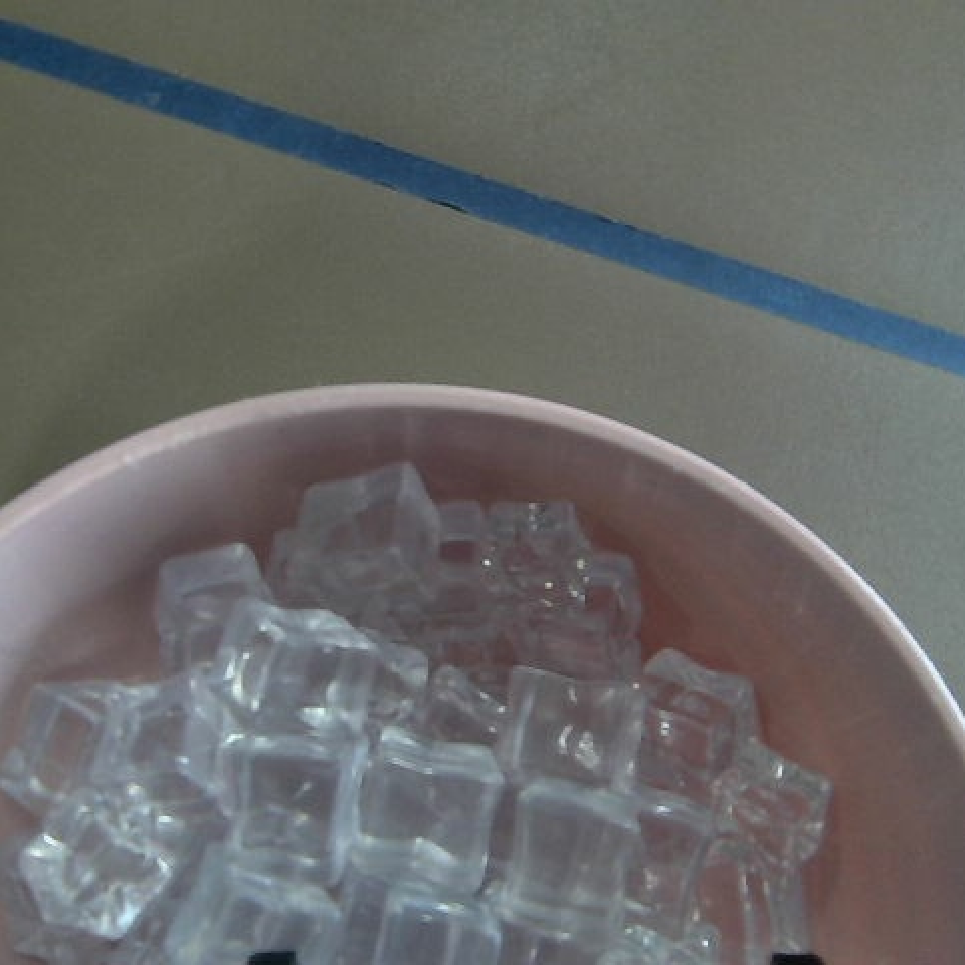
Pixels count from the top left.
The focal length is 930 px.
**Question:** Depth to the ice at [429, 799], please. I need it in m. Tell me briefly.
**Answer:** The estimated depth of the ice at [429, 799] from the camera is 0.180 m.

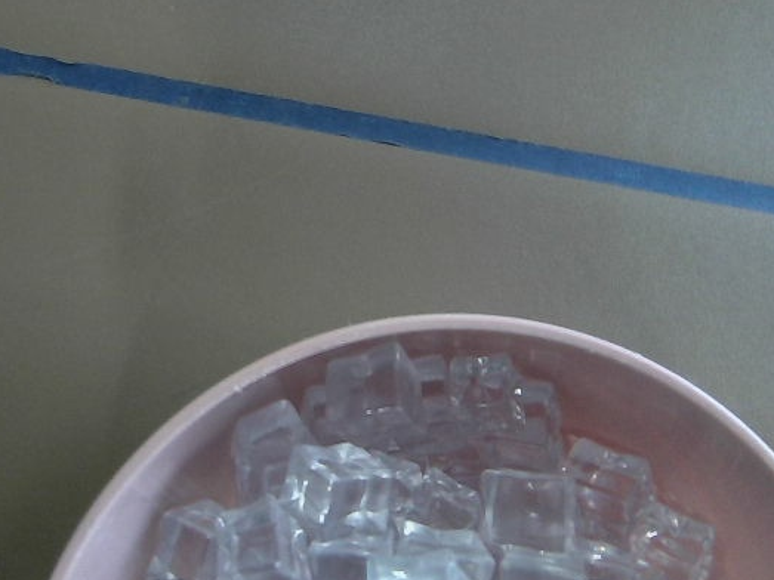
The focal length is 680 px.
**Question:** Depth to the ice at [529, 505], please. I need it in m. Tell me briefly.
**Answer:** The estimated depth of the ice at [529, 505] from the camera is 0.202 m.

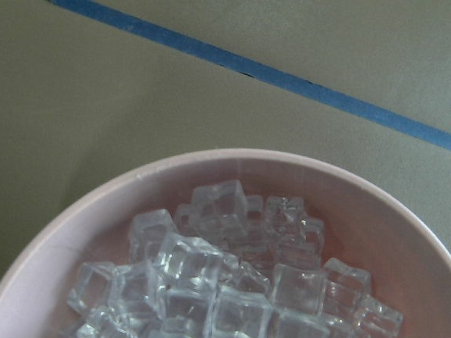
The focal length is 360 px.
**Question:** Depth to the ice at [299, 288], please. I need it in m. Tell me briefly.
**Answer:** The estimated depth of the ice at [299, 288] from the camera is 0.180 m.

